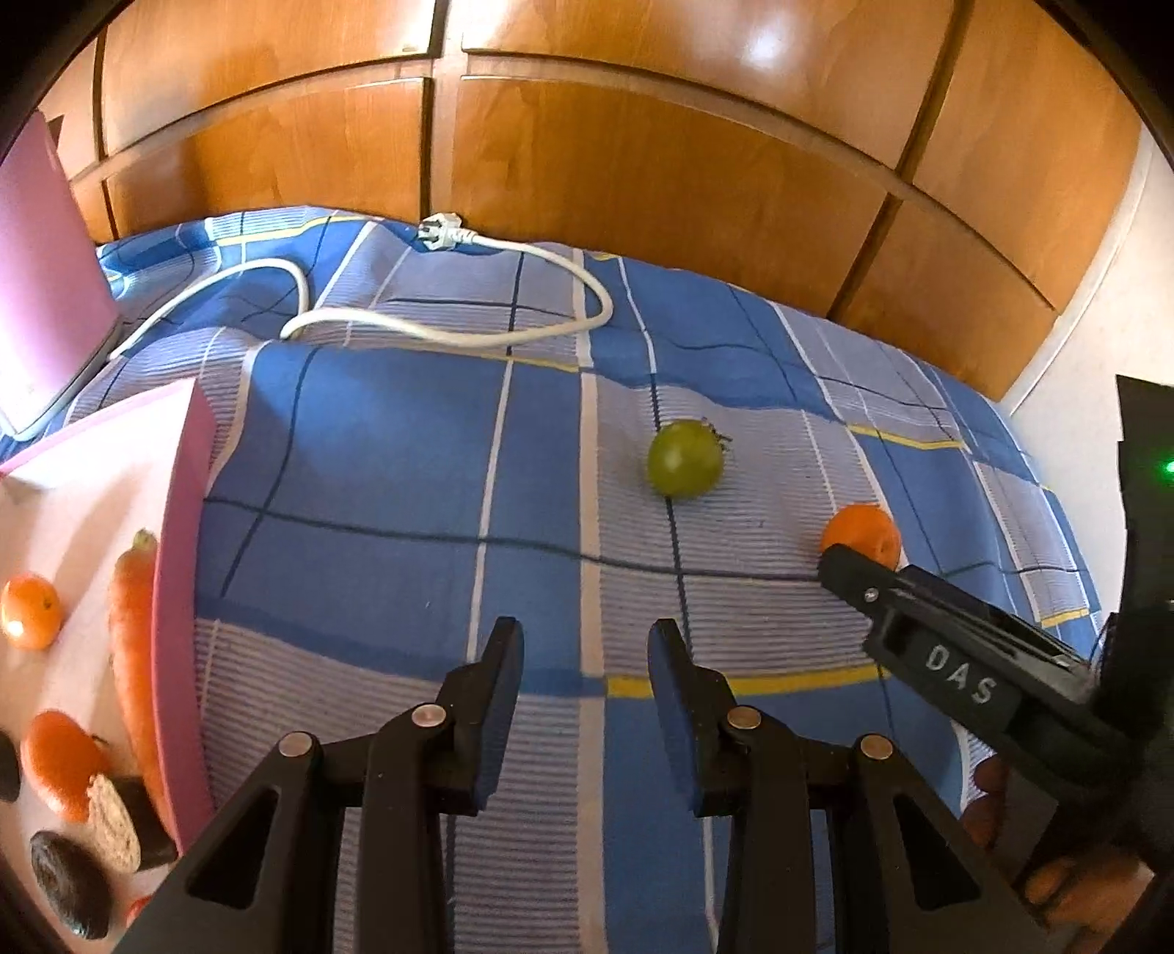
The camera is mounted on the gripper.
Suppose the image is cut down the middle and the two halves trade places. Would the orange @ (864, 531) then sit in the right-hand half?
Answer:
No.
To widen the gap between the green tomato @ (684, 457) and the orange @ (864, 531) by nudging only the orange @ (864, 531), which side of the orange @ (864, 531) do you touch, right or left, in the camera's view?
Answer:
Left.
